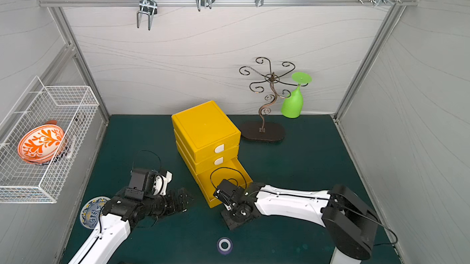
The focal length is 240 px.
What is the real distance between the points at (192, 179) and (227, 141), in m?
0.248
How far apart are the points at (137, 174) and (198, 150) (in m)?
0.252
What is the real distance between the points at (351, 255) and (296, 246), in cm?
38.0
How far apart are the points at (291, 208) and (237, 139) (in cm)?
40.0
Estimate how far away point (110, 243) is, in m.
0.496
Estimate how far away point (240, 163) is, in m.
0.990
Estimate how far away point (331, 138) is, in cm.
116.1
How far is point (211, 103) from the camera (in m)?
0.980
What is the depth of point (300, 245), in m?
0.840
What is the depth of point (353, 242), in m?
0.458
